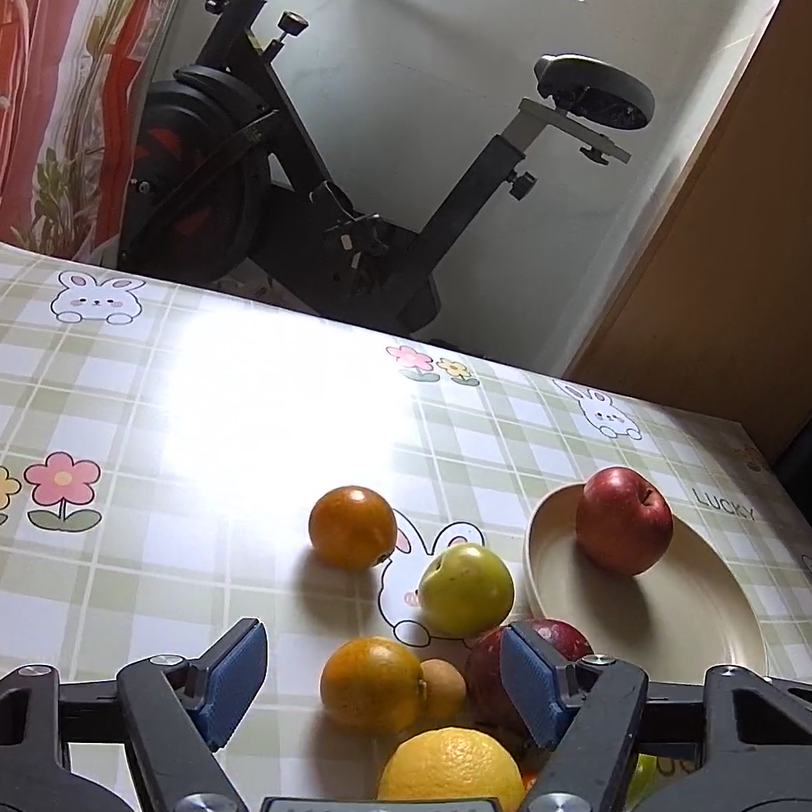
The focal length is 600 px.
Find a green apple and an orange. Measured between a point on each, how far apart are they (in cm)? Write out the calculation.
Green apple: at (467, 591), depth ≈ 27.1 cm
Orange: at (352, 522), depth ≈ 27.9 cm
Offset in the image plane ≈ 6.2 cm
Depth offset = 27.9 - 27.1 = 0.8 cm
Straight-line distance = √(offset in the image plane² + depth offset²) = √(6.2² + 0.8²) = 6.3 cm
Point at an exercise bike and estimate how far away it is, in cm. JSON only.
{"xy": [204, 203], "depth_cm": 105.2}
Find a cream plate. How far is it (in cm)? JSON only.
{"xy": [677, 620], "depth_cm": 35.4}
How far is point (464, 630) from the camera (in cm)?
28.0
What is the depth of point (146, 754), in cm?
7.1
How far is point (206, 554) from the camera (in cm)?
27.8
